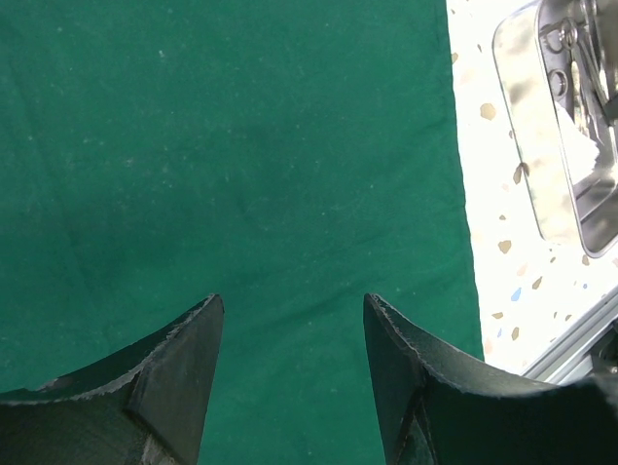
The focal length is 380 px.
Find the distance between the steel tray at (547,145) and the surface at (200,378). The vector from the steel tray at (547,145) to the surface at (200,378) has a length of 351 millimetres.
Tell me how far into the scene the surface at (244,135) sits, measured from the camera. The depth of the surface at (244,135) is 243 millimetres.
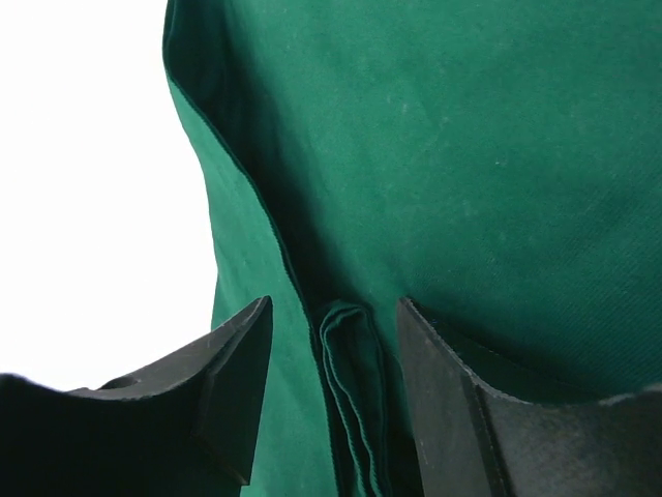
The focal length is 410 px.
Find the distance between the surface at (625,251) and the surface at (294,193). The vector from the surface at (625,251) to the surface at (294,193) has a length of 148 millimetres.
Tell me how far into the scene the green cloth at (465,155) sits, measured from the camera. The depth of the green cloth at (465,155) is 115 millimetres.
